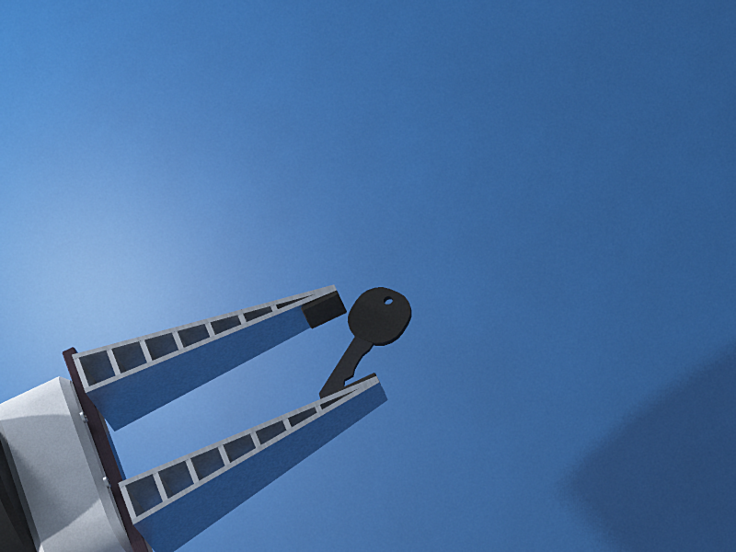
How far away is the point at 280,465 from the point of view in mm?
843

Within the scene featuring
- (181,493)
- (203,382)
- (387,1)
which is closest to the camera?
(181,493)

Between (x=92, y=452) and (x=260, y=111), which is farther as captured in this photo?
(x=260, y=111)

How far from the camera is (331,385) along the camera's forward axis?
850 millimetres

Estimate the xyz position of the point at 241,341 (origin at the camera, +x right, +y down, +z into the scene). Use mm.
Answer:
(-54, 28, 868)

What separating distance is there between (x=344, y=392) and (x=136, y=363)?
101mm

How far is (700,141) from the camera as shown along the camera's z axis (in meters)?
1.165

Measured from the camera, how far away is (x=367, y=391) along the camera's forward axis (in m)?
0.837

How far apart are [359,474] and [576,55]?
28.2 centimetres

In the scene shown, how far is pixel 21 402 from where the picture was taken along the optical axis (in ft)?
2.830

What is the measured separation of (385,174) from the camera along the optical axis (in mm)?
1230

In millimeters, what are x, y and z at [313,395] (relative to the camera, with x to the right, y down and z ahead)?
(-32, 70, 1194)

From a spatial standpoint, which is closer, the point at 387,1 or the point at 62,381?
the point at 62,381

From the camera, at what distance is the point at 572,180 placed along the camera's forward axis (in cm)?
118.4

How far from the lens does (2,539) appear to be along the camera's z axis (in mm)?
821

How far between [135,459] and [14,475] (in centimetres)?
37.4

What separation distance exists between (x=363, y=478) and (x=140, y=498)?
1.108ft

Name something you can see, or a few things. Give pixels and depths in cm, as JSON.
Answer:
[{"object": "key", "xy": [369, 331], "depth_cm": 85.8}]
